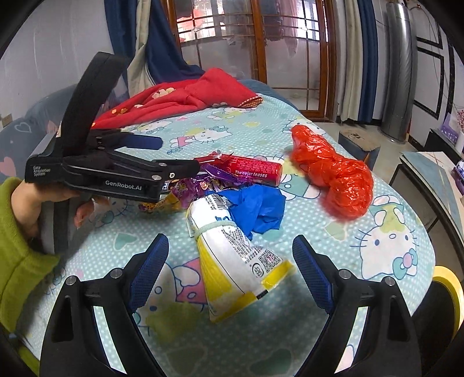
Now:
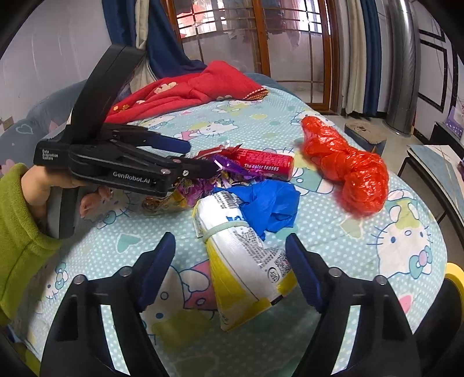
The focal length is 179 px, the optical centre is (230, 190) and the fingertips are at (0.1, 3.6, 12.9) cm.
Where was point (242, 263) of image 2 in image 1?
[229, 260]
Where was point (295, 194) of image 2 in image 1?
[281, 198]
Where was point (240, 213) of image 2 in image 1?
[229, 214]
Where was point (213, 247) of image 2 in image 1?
[203, 244]
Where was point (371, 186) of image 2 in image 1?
[354, 191]
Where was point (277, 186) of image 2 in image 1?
[264, 190]
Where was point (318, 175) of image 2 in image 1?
[305, 181]
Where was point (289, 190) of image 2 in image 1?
[275, 194]
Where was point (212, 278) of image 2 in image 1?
[202, 273]
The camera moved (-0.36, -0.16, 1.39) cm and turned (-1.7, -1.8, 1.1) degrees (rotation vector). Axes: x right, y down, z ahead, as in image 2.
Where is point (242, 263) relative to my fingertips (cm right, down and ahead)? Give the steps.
In image 1: (229, 260)
Lens distortion: too large to triangulate
Depth by eye ≈ 10.2 cm
Right of the camera ≈ 0.7 cm
Down from the camera ≈ 4.5 cm
Offset = (right, down, depth) - fingertips = (0.7, 4.5, 10.2) - (0.1, 3.6, 12.9) = (0.6, 0.9, -2.7) cm
Between the fingers? maybe
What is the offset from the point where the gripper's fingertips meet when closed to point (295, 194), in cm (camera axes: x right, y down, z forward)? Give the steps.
In image 1: (281, 198)
Lens distortion: small
Without the rotation = (281, 198) rotated by (1.7, 1.8, -1.1) degrees = (287, 192)
Disparity in x = 287 - 295 = -8 px, too small to triangulate
Depth by eye ≈ 14.6 cm
Right of the camera ≈ 5.6 cm
Down from the camera ≈ 0.3 cm
Offset = (right, down, depth) - fingertips = (5.6, 0.3, 14.6) - (0.1, 3.6, 12.9) = (5.5, -3.3, 1.7) cm
Between the fingers? no
